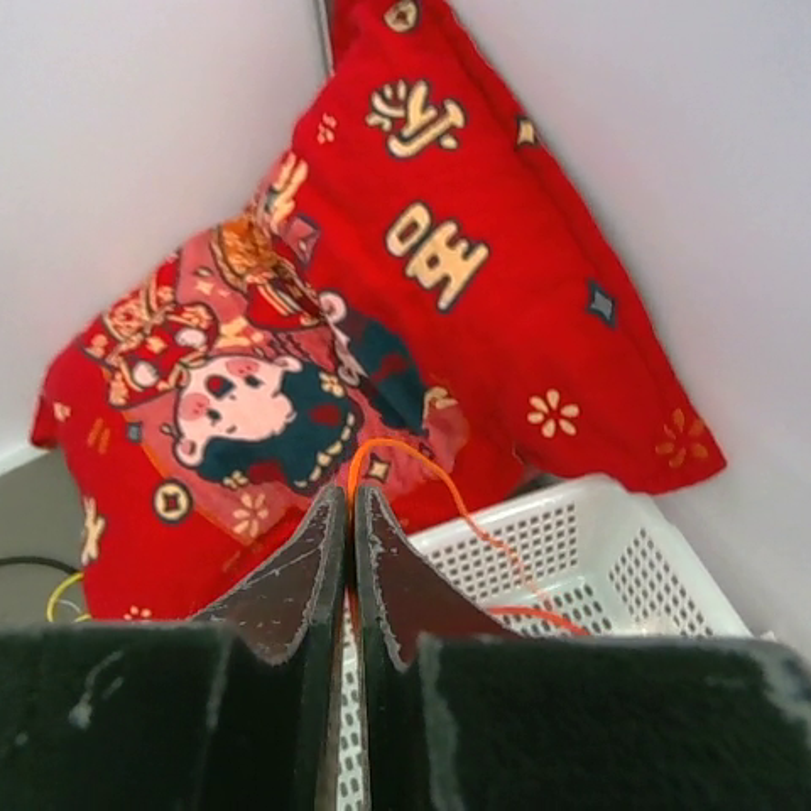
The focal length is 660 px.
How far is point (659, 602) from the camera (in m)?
0.508
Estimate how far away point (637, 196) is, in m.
0.439
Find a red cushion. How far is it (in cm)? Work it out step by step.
Location: (445, 220)
Edge pixels: (393, 326), (582, 202)
Size in the image = √((582 - 393)² + (326 - 202)²) = 226 px
Real size ≈ 16.4 cm
Depth = focal length · real size / size in the image = 660 · 16.4 / 226 = 47.9 cm
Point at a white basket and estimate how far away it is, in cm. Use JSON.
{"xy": [617, 570], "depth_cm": 55.2}
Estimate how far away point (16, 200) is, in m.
0.605
